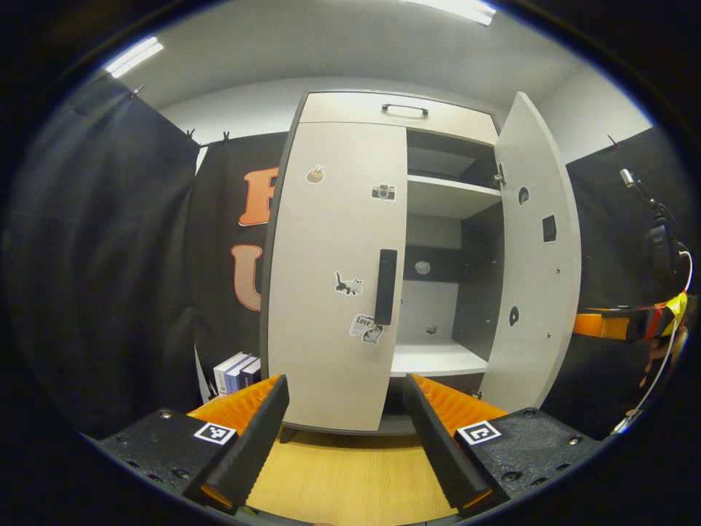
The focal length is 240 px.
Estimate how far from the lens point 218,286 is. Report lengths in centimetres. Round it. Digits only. 92
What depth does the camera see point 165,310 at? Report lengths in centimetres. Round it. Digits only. 76
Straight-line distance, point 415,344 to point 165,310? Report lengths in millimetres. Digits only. 1008
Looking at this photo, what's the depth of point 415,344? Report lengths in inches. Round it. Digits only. 26
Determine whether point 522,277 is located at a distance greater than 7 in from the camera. yes
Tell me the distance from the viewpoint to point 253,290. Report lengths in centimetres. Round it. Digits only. 92
